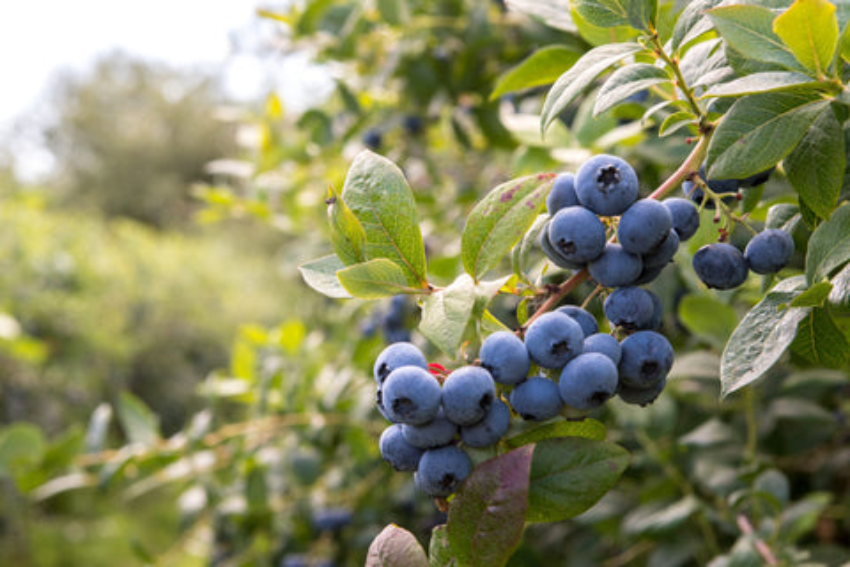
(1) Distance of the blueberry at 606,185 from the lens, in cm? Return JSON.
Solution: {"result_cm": 24.6}
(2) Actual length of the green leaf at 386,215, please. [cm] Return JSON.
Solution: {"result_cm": 3.7}
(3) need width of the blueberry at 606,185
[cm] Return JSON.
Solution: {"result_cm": 1.6}
